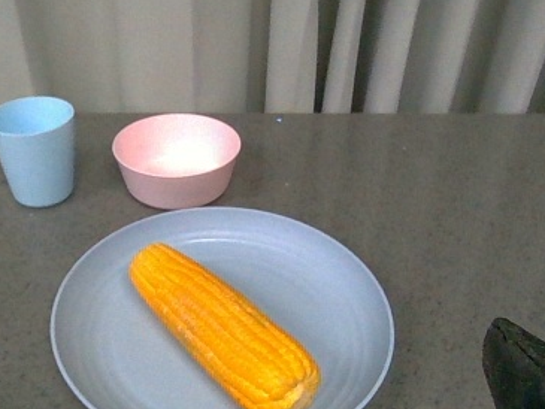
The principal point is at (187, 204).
> Estimate the corn's position minus the fingertip point, component-wise along the camera axes x right, y down, z forward, in centimeters.
(2.9, 6.4, 23.7)
